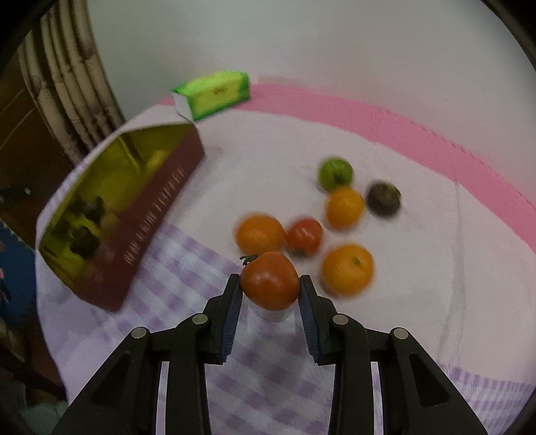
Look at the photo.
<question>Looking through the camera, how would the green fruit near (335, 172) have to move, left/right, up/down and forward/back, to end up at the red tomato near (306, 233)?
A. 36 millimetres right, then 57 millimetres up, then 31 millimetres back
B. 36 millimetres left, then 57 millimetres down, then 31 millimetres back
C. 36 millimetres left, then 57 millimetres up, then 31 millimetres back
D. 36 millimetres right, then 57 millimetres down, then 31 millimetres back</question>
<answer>B</answer>
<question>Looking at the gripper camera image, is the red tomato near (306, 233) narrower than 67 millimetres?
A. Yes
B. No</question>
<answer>A</answer>
